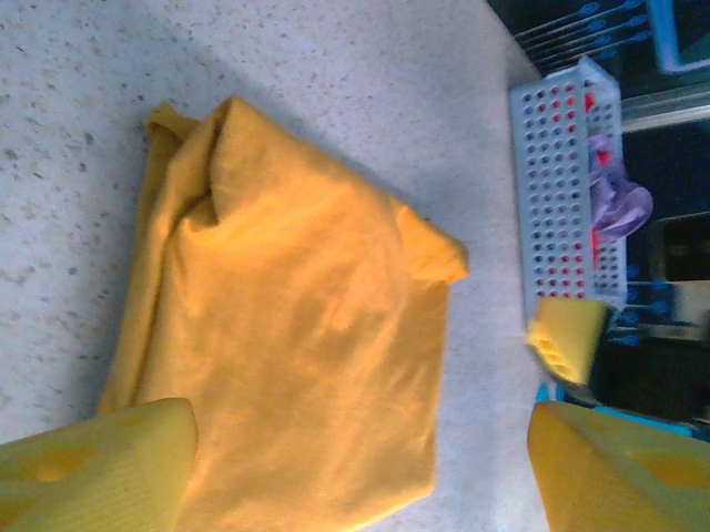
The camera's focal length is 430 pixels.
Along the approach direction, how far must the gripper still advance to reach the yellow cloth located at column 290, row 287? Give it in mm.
110 millimeters

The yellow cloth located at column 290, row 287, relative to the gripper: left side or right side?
left

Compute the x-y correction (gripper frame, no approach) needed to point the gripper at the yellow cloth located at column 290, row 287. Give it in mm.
34 millimeters to the left, then 30 millimeters down

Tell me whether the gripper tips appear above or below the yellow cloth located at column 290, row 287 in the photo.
below

